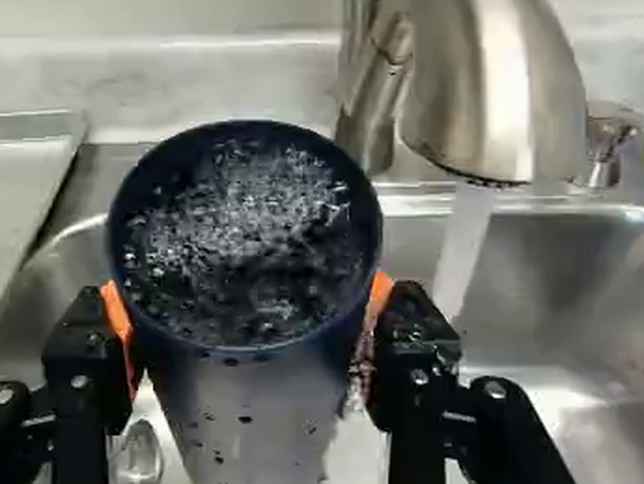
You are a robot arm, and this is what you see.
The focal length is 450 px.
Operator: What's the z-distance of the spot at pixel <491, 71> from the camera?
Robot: ~0.134 m
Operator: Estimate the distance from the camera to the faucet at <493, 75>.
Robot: ~0.133 m
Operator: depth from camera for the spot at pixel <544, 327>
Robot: ~0.481 m
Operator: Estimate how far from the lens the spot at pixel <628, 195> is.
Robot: ~0.414 m
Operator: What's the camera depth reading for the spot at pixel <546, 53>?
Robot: ~0.136 m
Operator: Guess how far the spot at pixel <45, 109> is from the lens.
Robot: ~0.403 m
